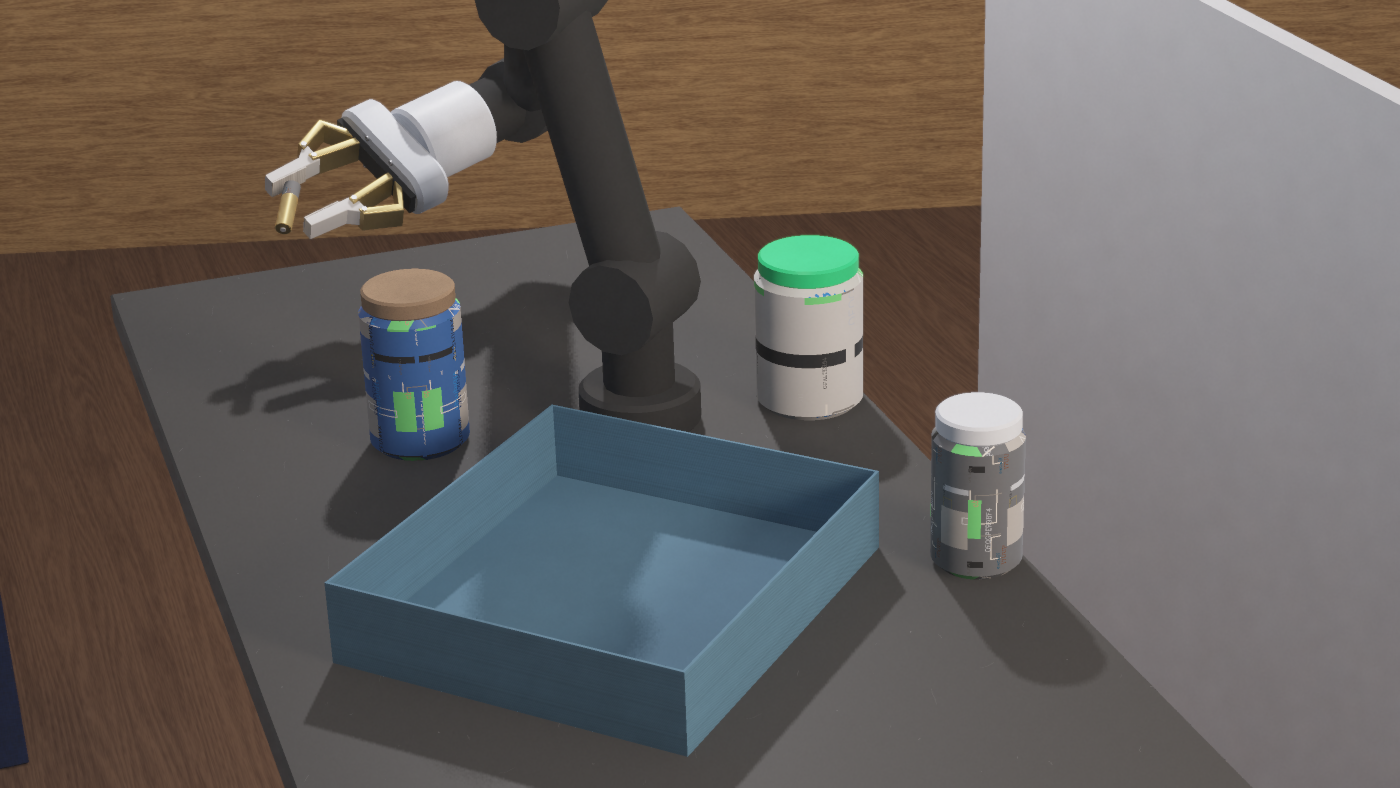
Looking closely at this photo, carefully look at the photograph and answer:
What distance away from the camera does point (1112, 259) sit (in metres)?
2.362

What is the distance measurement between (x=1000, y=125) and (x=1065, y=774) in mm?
1090

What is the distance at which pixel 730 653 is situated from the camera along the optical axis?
64.89 inches

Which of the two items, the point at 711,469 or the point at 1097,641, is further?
the point at 711,469

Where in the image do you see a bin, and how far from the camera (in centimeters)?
(607,575), 182.5 centimeters

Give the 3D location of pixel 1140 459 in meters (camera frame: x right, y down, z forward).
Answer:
(0.413, 0.061, 2.377)

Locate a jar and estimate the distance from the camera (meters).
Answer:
(809,327), 2.010 meters

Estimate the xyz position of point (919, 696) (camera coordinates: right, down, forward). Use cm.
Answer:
(14.5, 20.0, 167.3)

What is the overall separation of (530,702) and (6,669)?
1.646 metres

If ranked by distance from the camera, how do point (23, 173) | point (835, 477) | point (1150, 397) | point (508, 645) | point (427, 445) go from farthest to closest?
point (23, 173)
point (1150, 397)
point (427, 445)
point (835, 477)
point (508, 645)

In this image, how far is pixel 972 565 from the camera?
1799 millimetres

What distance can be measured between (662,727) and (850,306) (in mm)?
512

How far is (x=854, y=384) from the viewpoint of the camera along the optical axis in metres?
2.051

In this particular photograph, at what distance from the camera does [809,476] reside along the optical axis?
1858 millimetres

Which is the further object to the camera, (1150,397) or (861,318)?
(1150,397)

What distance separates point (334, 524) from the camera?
1.914 metres

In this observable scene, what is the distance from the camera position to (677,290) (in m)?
1.996

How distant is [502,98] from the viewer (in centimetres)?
222.7

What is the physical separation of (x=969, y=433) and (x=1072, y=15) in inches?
28.56
